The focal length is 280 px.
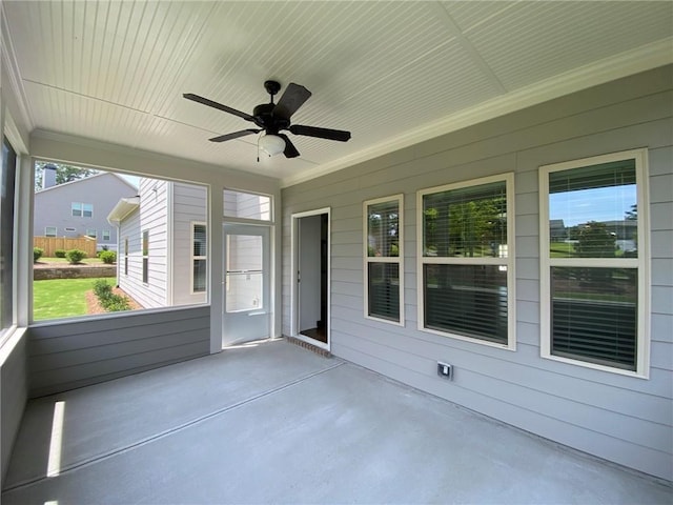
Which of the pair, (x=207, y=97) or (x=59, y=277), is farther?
(x=59, y=277)

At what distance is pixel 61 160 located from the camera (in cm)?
301

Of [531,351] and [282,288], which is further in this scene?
[282,288]

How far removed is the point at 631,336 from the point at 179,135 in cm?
431

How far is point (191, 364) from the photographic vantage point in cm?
365

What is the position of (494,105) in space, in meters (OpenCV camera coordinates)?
(1.36, -1.26, 2.40)

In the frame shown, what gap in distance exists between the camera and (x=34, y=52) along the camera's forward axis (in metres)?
1.84

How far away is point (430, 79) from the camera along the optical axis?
6.98 feet

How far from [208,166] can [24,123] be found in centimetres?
177

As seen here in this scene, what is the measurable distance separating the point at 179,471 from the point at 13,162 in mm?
3101

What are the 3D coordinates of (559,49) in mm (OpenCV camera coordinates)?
(1442, -1306, 1803)

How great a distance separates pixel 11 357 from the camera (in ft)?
6.82

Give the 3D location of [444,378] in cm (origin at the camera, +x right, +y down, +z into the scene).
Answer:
(105, 122, 272)

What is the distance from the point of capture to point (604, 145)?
1930mm

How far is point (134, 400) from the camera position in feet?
8.93

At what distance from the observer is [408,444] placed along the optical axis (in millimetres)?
2096

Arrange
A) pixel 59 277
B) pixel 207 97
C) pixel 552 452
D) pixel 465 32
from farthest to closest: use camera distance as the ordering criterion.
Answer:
pixel 59 277
pixel 207 97
pixel 552 452
pixel 465 32

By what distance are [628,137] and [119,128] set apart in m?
4.38

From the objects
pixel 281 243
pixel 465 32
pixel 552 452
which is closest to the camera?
pixel 465 32

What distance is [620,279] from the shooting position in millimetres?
1885

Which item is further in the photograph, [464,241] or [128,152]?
[128,152]

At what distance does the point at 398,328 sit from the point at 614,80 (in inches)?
105

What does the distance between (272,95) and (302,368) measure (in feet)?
9.84
